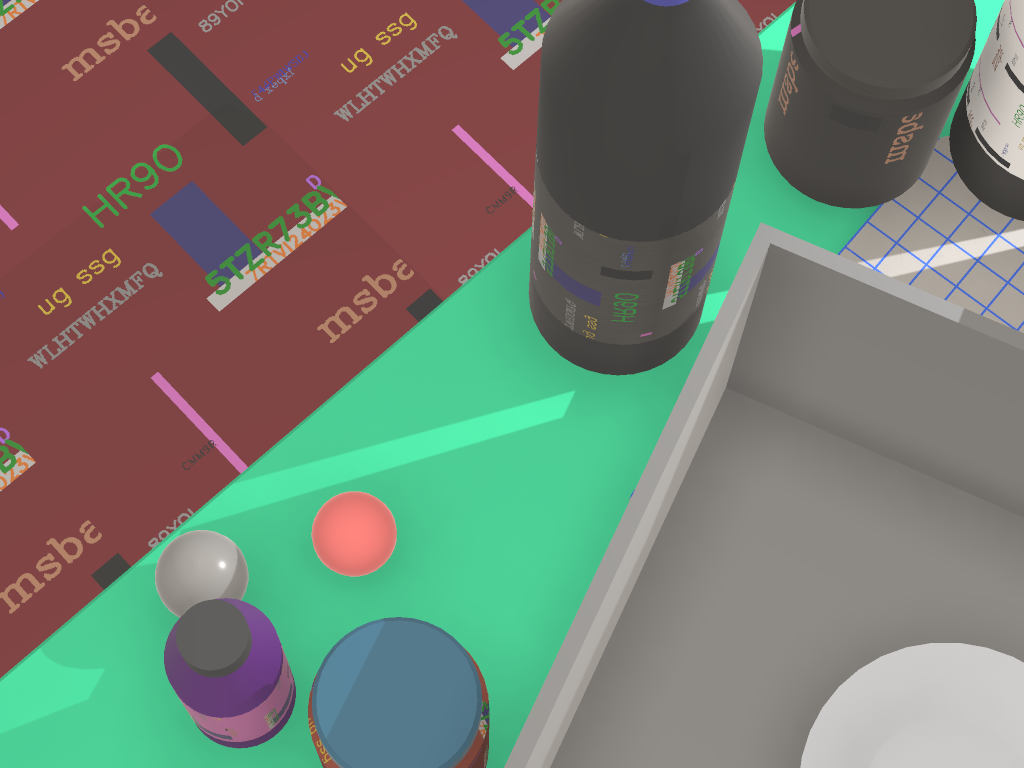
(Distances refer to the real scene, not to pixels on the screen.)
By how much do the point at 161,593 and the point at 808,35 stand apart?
0.392 m

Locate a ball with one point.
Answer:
(354, 533)

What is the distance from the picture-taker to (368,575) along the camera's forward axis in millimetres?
977

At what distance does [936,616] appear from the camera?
3.182ft

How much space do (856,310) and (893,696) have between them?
19.0 centimetres

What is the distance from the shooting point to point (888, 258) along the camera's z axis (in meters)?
1.037

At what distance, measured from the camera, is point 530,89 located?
2.004 metres

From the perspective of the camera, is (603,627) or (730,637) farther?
(730,637)

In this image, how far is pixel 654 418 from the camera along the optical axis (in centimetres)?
100.7

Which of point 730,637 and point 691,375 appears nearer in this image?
point 691,375

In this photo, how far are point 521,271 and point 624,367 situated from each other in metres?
0.076

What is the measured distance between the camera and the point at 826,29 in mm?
941

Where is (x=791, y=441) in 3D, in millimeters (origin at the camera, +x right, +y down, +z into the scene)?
(136, 28, 1001)

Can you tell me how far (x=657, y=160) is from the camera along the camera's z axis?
80.1 cm

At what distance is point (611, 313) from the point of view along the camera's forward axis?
944 millimetres

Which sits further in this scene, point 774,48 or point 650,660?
point 774,48

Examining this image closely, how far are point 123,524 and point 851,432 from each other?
99.6 cm

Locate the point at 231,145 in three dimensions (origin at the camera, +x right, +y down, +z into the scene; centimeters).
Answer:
(-27.0, -22.9, 197.7)
